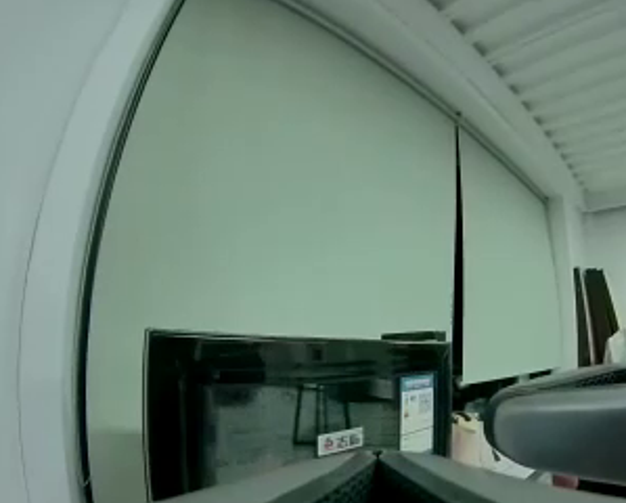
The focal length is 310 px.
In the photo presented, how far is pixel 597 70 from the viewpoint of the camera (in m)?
1.55

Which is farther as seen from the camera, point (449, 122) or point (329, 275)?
point (449, 122)

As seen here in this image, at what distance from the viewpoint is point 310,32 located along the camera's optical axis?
4.628 feet

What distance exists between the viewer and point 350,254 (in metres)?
1.31

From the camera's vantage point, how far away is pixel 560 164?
2.62 metres

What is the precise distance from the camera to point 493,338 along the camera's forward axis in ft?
5.91

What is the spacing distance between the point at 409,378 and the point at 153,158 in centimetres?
95.1

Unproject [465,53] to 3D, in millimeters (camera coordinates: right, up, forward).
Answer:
(901, 1293, 1720)

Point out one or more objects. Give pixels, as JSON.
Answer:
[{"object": "fridge", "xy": [277, 399]}]

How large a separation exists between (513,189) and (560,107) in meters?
0.79

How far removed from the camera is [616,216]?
281.3 cm

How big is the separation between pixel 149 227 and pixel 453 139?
6.079ft

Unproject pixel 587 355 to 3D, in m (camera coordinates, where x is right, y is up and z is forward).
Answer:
(2.641, -0.953, 2.235)

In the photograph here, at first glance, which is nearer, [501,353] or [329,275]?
[329,275]

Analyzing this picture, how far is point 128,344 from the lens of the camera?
0.81 meters

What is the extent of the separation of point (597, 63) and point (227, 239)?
8.397 feet

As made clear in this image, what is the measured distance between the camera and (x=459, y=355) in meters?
1.60
